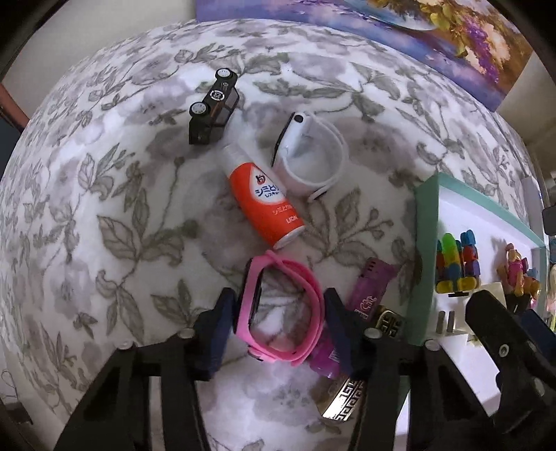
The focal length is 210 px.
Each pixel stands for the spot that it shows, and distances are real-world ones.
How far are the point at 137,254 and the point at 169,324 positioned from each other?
2.13 inches

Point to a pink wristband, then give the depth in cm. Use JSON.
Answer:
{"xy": [278, 312], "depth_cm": 12.3}

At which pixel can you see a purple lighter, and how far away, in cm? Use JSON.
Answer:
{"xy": [368, 295], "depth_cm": 11.6}

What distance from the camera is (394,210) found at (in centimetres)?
13.9

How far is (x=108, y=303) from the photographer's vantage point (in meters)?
0.119

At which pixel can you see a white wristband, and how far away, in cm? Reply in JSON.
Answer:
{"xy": [309, 152], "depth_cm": 14.6}

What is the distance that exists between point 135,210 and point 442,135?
0.301 meters

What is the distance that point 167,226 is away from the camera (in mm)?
132

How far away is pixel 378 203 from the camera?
0.140m

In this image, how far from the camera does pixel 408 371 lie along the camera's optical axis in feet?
0.199

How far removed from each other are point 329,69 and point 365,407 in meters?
0.251

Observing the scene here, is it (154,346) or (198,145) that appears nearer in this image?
(154,346)

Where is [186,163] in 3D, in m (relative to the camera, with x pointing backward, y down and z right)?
(-0.142, -0.056, -0.068)

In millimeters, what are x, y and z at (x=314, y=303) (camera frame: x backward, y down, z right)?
(-115, 36, 21)

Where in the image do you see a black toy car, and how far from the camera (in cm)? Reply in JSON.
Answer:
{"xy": [212, 107], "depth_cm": 12.2}

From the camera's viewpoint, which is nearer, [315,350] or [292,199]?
[315,350]

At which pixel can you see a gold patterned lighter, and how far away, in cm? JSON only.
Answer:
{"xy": [342, 398], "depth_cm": 9.8}

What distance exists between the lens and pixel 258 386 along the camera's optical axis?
4.43 inches

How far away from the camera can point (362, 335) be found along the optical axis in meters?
0.076

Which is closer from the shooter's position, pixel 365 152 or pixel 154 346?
pixel 154 346

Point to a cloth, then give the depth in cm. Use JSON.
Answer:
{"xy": [104, 215], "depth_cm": 13.3}

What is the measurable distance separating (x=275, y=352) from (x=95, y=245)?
0.524 ft

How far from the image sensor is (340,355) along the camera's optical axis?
7.9 centimetres
